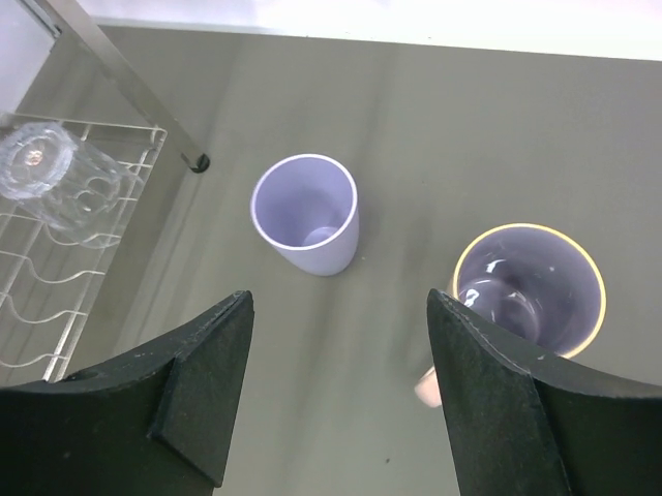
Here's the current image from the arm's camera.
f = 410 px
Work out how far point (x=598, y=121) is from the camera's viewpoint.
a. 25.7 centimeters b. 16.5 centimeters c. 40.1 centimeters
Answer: c
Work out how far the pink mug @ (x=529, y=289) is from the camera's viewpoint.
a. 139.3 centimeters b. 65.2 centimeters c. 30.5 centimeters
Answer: c
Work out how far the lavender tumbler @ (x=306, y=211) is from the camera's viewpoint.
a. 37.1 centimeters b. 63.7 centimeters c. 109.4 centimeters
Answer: a
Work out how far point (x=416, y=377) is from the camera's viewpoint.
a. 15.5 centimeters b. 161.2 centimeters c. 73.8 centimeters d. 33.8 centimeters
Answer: d
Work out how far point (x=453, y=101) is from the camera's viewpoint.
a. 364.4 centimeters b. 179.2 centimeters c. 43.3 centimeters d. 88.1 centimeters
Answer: c
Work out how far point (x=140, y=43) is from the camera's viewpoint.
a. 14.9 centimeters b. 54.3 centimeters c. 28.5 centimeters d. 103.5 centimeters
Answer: b
